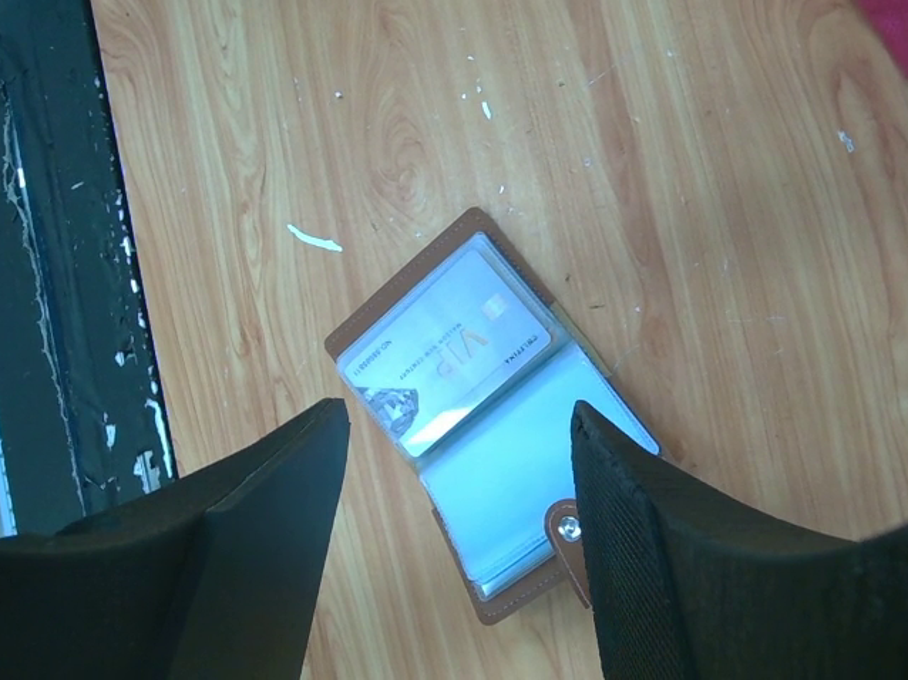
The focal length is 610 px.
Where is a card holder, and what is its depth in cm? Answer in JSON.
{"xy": [510, 377], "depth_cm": 27.0}
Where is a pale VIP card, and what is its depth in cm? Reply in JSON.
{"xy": [463, 337], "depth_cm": 27.4}
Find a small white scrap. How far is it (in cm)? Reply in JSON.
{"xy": [316, 242], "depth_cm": 31.0}
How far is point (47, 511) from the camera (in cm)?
35.5
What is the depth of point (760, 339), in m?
0.254
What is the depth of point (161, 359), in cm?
33.6
